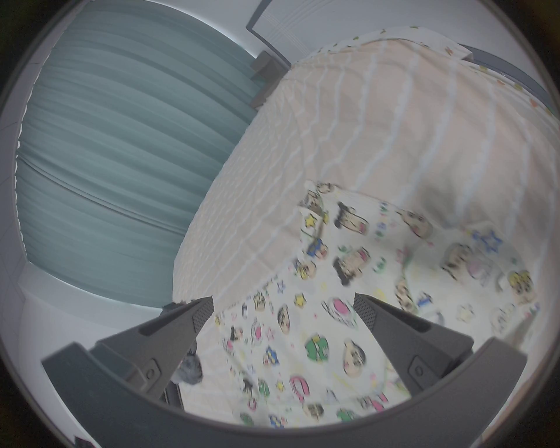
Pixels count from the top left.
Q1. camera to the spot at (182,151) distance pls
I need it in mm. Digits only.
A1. 1061

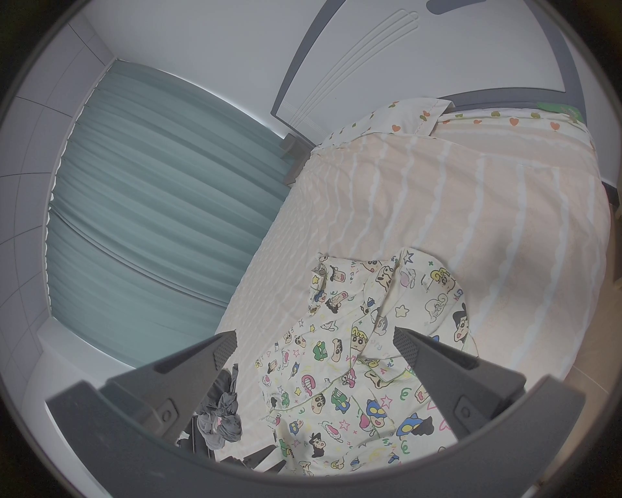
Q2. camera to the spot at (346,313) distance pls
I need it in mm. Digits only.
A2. 342

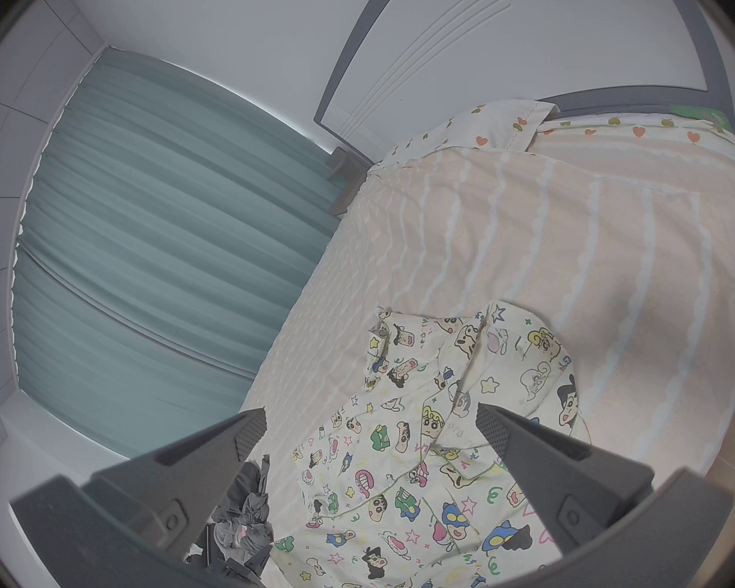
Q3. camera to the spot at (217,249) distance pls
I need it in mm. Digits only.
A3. 1309

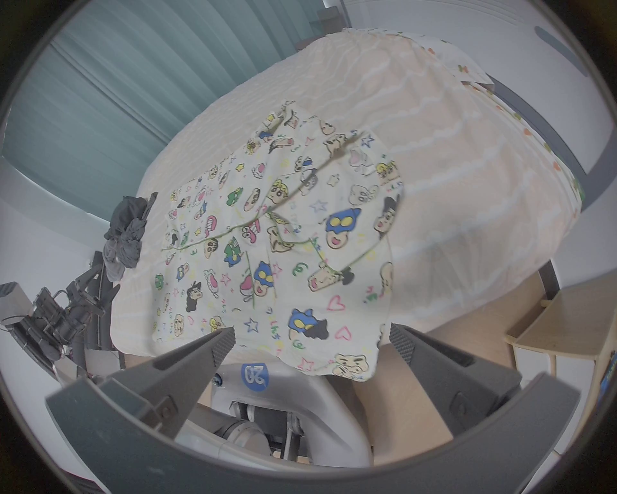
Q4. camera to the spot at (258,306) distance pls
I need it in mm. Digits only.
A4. 229

